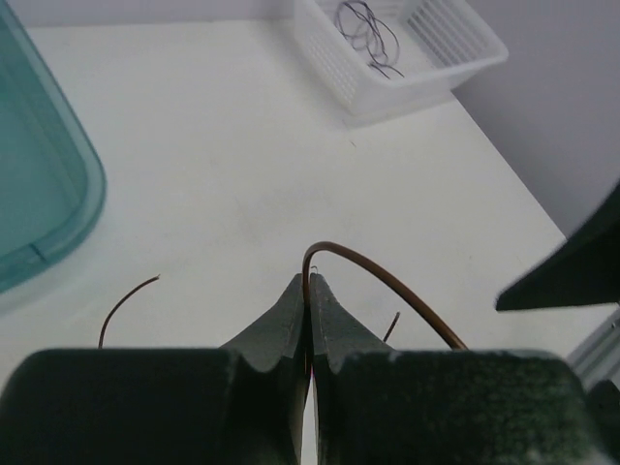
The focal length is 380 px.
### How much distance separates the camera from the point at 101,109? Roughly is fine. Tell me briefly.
About 47 centimeters from the camera.

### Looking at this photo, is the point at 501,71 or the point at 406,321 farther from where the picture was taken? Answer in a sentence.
The point at 501,71 is the more distant one.

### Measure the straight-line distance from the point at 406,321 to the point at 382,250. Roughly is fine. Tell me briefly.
Just about 10 centimeters.

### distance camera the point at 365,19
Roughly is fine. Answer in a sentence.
The camera is 73 centimeters from the point at 365,19.

